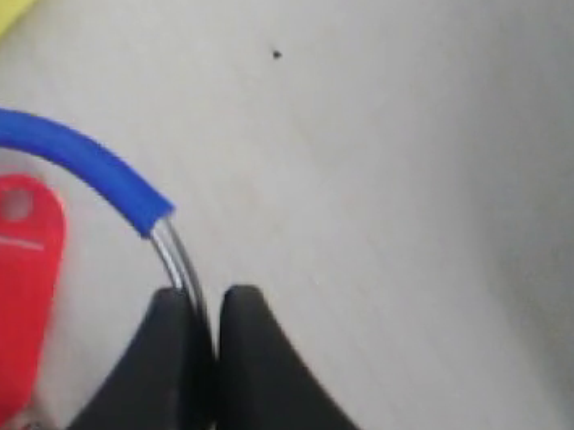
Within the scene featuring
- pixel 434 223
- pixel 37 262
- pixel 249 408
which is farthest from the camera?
pixel 434 223

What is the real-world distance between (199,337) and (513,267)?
80 mm

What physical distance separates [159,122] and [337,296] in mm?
48

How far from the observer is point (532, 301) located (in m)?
0.162

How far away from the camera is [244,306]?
11.0cm

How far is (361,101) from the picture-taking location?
158 millimetres

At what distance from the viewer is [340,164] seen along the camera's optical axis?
0.157 m

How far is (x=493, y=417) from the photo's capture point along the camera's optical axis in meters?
0.160

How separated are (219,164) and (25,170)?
1.45 inches

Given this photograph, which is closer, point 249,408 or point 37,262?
point 249,408

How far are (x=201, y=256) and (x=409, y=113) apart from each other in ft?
0.163

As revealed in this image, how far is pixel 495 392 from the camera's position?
160mm

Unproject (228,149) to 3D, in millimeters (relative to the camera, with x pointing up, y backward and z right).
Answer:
(13, -154, -11)

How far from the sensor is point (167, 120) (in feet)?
0.498

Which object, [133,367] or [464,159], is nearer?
[133,367]

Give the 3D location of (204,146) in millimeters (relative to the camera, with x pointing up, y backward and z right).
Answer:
(13, -153, -16)

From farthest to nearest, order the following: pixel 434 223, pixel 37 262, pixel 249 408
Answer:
pixel 434 223 > pixel 37 262 > pixel 249 408

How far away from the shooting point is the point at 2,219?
0.456 ft

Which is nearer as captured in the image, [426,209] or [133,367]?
[133,367]

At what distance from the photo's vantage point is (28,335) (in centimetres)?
13.9

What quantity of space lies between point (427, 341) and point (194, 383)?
7.1 cm

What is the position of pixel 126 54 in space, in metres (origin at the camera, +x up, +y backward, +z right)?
(0.031, -0.151, -0.031)

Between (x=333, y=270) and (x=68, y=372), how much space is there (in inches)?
2.08
